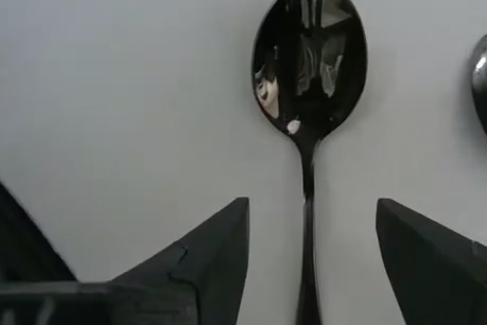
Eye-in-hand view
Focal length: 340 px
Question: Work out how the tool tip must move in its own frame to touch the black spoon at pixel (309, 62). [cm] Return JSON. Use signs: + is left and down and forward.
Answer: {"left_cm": 0, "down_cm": -4, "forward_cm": 2}

